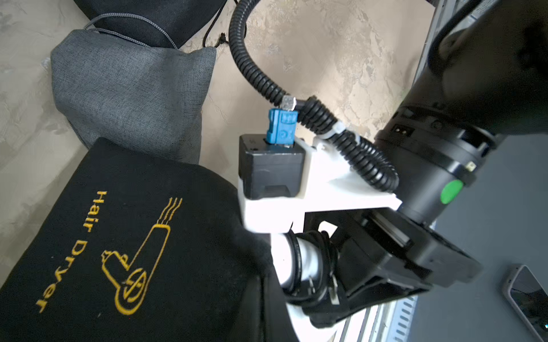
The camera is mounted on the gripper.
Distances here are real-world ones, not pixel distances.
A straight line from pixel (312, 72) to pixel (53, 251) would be 41.9 cm long.
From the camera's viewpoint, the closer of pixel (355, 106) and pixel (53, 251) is pixel (53, 251).
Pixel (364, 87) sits 37.5 cm from the camera.
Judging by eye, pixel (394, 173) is 10.2 cm from the camera.
